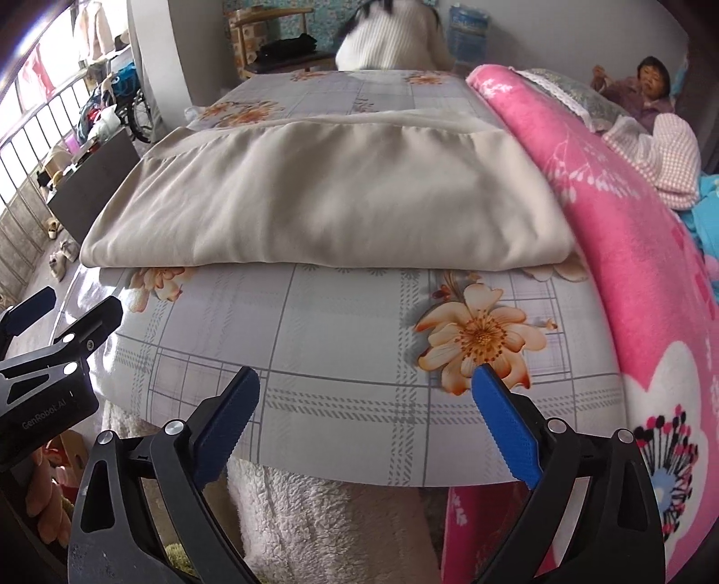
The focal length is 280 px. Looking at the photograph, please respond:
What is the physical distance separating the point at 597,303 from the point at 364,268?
7.87 inches

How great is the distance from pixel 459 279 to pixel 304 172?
14.8cm

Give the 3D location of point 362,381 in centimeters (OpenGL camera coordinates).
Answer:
(-0.2, -5.2, -16.2)

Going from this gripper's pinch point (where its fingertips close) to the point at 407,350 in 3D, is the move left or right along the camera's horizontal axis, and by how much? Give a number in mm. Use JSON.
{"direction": "right", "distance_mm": 25}

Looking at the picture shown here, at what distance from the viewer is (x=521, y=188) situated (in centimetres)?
21.0

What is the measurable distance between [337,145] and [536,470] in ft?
0.863

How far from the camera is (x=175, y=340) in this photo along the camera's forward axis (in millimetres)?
172

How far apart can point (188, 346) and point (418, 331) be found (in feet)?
0.543

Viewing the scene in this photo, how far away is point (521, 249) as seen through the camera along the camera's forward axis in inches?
7.11

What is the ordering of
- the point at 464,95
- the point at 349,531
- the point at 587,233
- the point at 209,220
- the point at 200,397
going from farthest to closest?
the point at 464,95, the point at 587,233, the point at 209,220, the point at 200,397, the point at 349,531

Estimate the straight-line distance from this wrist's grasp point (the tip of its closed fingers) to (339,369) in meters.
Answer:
0.042

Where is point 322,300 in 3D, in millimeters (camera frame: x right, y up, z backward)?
(-31, -4, -191)

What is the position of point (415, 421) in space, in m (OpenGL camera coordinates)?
(0.029, -0.074, -0.149)

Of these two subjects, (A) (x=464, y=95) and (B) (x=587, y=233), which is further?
(A) (x=464, y=95)

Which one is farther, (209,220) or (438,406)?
(209,220)

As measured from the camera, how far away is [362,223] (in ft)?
0.606

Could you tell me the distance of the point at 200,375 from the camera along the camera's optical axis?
6.32 inches

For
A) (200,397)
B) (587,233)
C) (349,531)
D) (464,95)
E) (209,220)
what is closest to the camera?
(349,531)

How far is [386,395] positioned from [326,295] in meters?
0.080

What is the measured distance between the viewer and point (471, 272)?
0.201 metres

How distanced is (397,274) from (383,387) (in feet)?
0.273

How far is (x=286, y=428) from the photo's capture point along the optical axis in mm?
147

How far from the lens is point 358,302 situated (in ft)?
0.625

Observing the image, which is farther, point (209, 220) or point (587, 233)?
point (587, 233)

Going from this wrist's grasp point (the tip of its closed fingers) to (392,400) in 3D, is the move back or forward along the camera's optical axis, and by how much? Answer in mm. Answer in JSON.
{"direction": "forward", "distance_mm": 27}

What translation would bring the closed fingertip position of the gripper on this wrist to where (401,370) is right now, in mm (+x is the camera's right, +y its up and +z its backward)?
(20, -10, -36)

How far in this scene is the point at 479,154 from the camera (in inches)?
9.29
